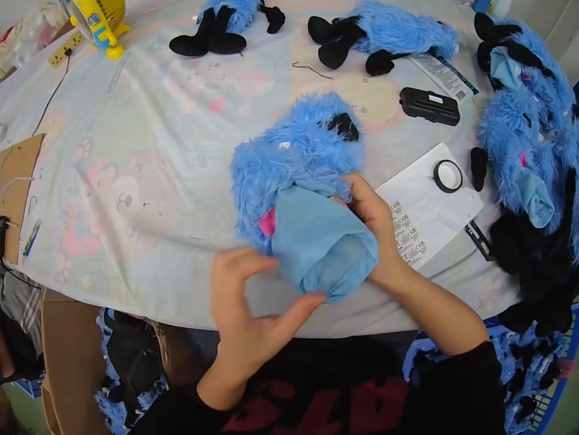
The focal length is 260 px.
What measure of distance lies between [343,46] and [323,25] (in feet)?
0.246

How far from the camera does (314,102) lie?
0.293 meters

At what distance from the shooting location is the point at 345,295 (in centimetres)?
22.1

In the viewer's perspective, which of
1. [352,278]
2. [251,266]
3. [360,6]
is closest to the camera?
[251,266]

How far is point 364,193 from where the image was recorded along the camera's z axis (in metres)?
0.222

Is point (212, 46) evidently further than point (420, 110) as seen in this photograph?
Yes

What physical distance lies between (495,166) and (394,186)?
187 millimetres

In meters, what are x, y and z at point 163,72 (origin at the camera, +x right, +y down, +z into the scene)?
(-0.247, -0.290, 0.402)

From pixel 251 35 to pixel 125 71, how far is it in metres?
0.298

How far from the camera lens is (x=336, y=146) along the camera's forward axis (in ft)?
0.921

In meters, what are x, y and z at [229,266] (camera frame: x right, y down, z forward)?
(-0.043, 0.036, 0.178)

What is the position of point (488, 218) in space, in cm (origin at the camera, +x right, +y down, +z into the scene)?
(30.9, 0.7, 30.2)

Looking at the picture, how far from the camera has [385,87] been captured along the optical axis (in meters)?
0.361

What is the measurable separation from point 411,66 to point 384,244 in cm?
35.5

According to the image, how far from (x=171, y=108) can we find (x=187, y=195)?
17.1 centimetres

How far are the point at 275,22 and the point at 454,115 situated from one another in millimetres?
369

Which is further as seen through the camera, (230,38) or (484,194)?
(230,38)

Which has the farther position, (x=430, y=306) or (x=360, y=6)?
(x=360, y=6)

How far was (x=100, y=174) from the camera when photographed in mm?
361

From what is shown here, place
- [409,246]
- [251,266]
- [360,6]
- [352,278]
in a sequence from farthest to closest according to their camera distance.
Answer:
[360,6]
[409,246]
[352,278]
[251,266]

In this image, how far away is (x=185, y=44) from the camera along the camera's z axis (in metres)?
0.370

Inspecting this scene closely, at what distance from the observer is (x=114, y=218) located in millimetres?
338

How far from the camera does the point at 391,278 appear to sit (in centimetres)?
23.1
